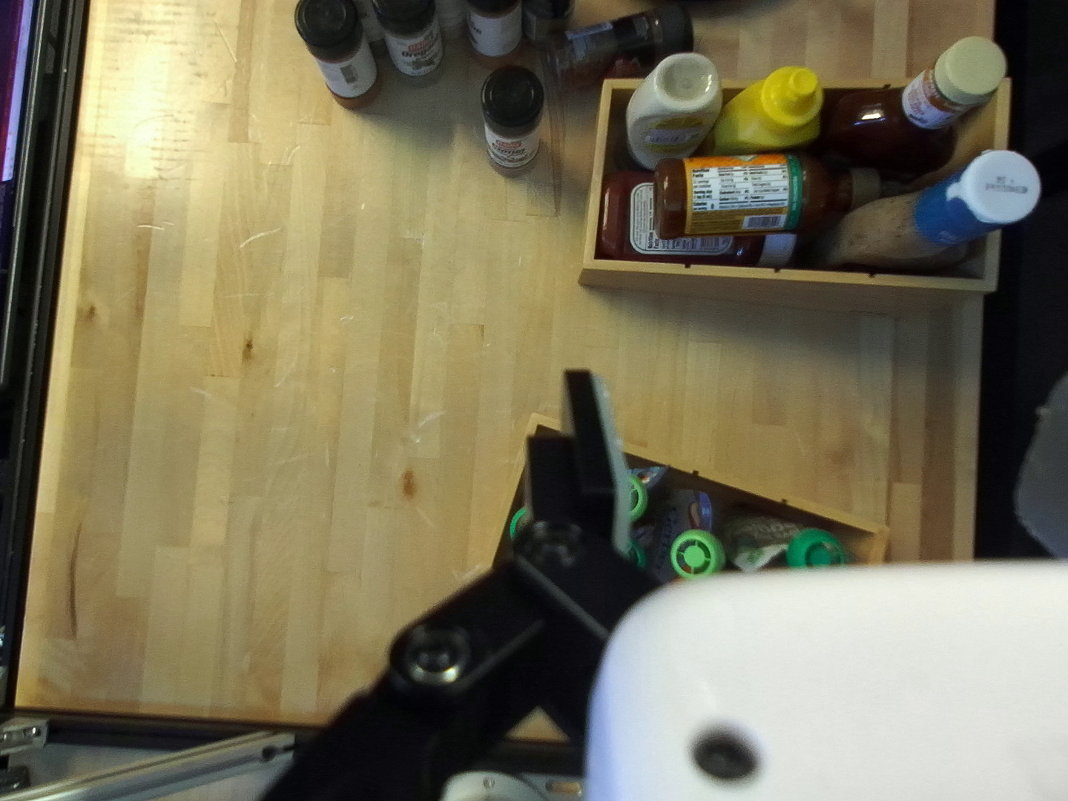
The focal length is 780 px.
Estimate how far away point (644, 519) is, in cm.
53.1
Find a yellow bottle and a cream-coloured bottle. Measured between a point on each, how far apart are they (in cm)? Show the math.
Yellow bottle: at (767, 123), depth: about 51.4 cm
Cream-coloured bottle: at (673, 110), depth: about 50.5 cm
Difference across the image: about 6.4 cm
Depth difference = 51.4 - 50.5 = 0.9 cm
Distance = sqrt(difference across the image^2 + depth difference^2) = sqrt(6.4^2 + 0.9^2) = 6.5 cm
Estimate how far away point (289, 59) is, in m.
0.657
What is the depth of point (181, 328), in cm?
64.4
